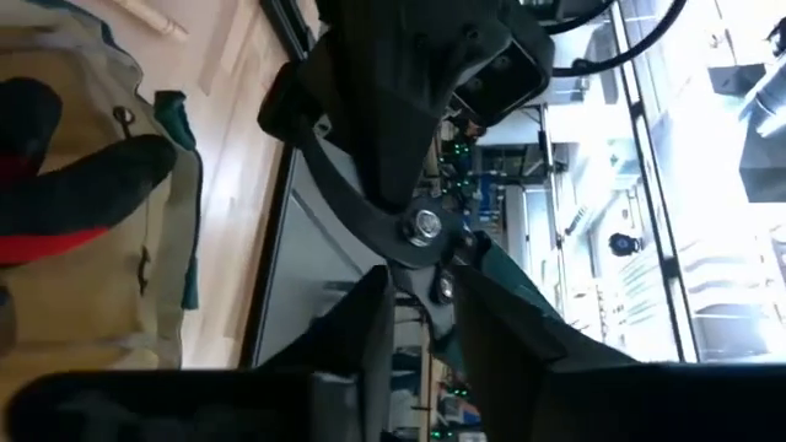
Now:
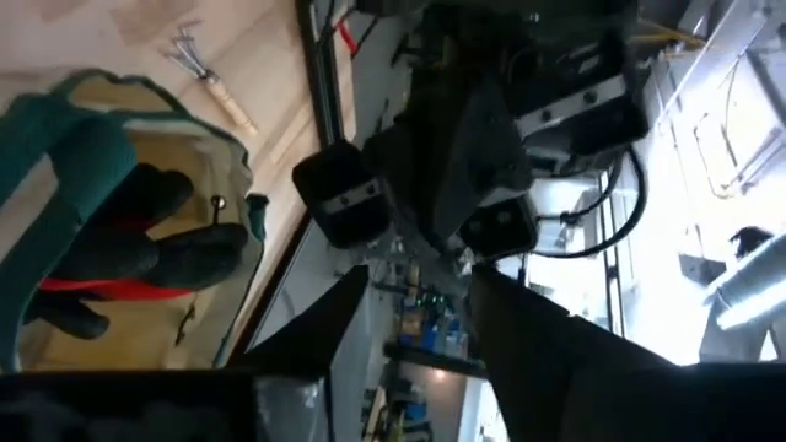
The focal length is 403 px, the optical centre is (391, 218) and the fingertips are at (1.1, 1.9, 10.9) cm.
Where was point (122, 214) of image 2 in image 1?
out of view
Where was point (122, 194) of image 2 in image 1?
out of view
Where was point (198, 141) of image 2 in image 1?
[49, 34]
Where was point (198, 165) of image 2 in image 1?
[69, 69]
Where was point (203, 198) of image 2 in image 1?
[101, 114]
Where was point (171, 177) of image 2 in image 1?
[19, 90]
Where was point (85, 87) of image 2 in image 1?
out of view
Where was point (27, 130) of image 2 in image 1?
out of view
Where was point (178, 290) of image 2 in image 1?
[85, 232]
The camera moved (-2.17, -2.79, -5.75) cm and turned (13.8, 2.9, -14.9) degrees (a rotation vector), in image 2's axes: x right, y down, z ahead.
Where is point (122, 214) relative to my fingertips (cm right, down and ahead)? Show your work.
Same point in image 1: out of view, so can't triangulate
Estimated depth ≈ 21.4 cm
Right of the camera ≈ -14.5 cm
Down from the camera ≈ -0.2 cm
Offset = (right, down, depth) − fingertips = (-14.5, -0.2, 21.4) − (1.1, 1.9, 10.9) = (-15.6, -2.1, 10.5) cm
Between the fingers? no
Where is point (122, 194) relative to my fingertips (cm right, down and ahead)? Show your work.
Same point in image 1: out of view, so can't triangulate
Estimated depth ≈ 21.3 cm
Right of the camera ≈ -14.4 cm
Down from the camera ≈ -1.3 cm
Offset = (right, down, depth) − fingertips = (-14.4, -1.3, 21.3) − (1.1, 1.9, 10.9) = (-15.5, -3.2, 10.4) cm
Between the fingers? no
